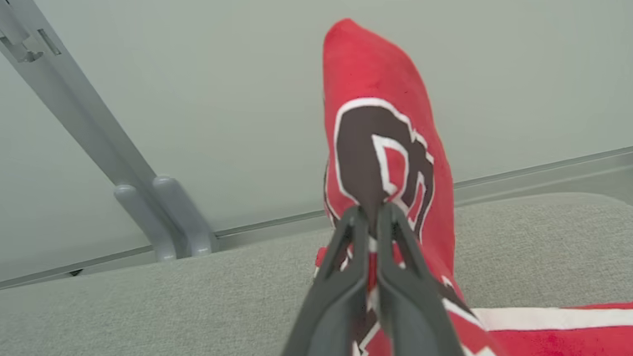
The estimated depth of point [414, 23] from the camera is 547 mm.
The estimated depth of point [385, 12] from the camera is 536 mm.
The estimated depth of point [175, 129] from the camera is 649 mm.
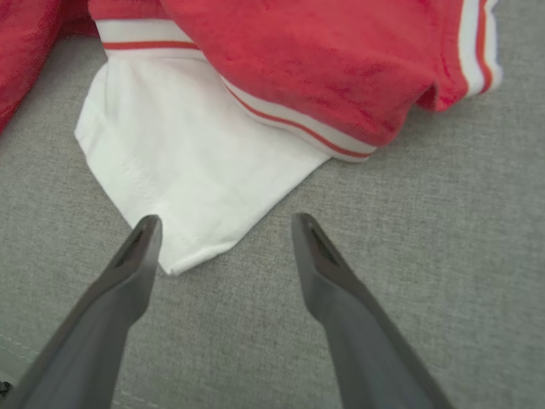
The estimated depth of the white sleeve at [181, 159] from the camera is 133 mm.
The estimated depth of point [185, 347] from the camera is 123 mm.
The estimated depth of point [249, 345] from the camera is 120 mm.
